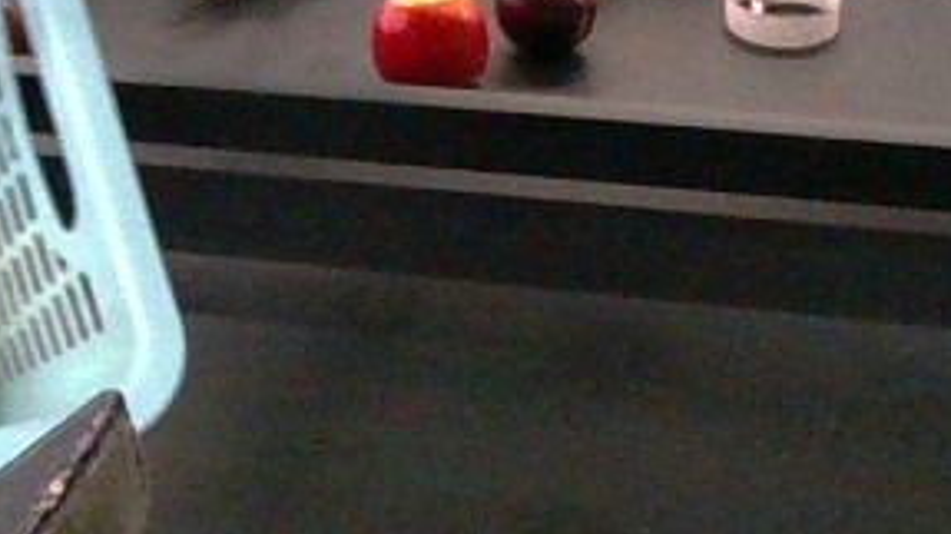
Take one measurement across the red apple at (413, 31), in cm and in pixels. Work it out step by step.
Actual size: about 8.9 cm
Endpoints: (372, 31), (488, 31)
Size in pixels = 488 - 372 = 116 px
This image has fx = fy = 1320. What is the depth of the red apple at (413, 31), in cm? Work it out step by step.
Depth = focal length * actual size / size in pixels = 1320 * 8.9 / 116 = 101.3 cm
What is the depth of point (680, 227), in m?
0.792
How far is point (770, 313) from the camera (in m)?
0.803
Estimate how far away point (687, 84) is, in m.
1.047
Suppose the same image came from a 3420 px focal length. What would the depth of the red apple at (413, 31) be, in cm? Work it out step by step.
Depth = focal length * actual size / size in pixels = 3420 * 8.9 / 116 = 262.4 cm
